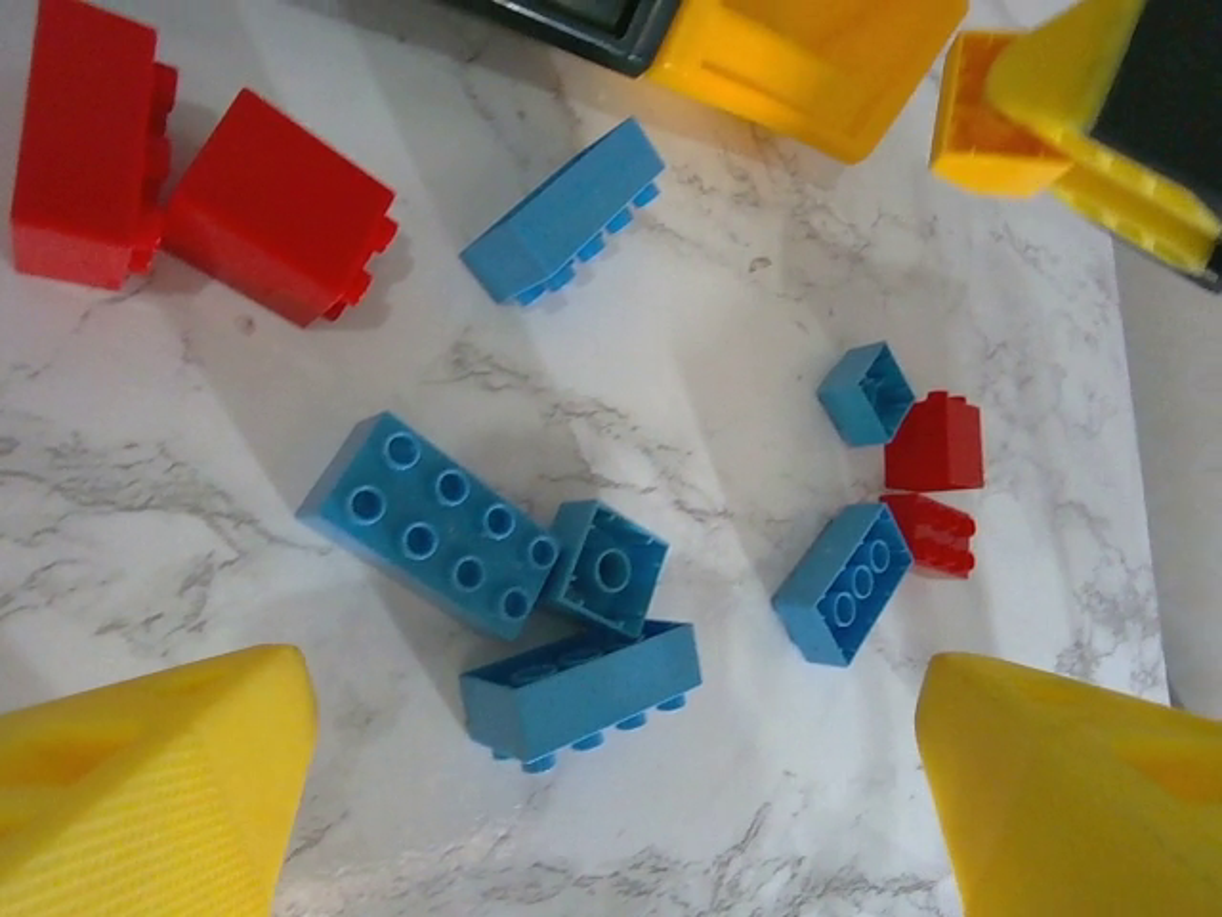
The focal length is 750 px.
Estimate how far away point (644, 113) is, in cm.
27.9
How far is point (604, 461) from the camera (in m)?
0.251
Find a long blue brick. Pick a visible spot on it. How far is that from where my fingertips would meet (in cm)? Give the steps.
Where the fingertips would meet: pixel (615, 688), depth ≈ 9.5 cm
Long blue brick: pixel (541, 702), depth ≈ 19.1 cm
Ahead = object depth - fingertip depth = 19.1 - 9.5 = 9.6 cm
Right of the fingertips ≈ -1.8 cm
Down from the fingertips ≈ 3.3 cm
Straight-line distance = √(ahead² + right² + down²) = √(9.6² + (-1.8)² + 3.3²) = 10.3 cm
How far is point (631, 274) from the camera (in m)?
0.267
